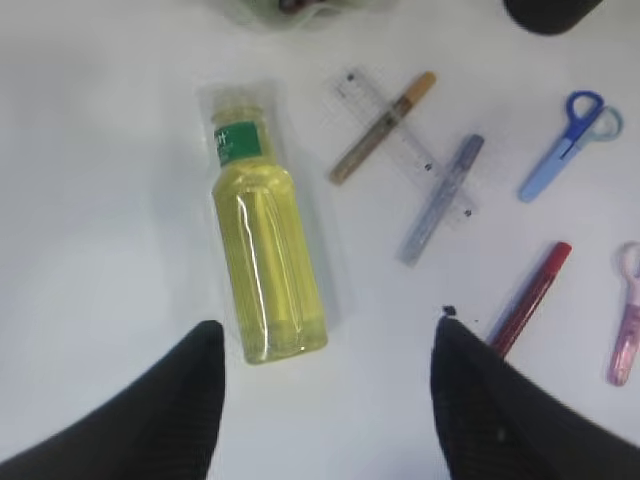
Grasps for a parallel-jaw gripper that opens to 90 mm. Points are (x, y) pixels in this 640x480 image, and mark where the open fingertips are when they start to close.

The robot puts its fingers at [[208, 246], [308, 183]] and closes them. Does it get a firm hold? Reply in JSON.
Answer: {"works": true}

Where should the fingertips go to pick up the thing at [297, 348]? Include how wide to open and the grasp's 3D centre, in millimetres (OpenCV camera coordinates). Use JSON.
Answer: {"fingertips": [[208, 235], [311, 213]], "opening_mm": 79, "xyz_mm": [-46, 0, 372]}

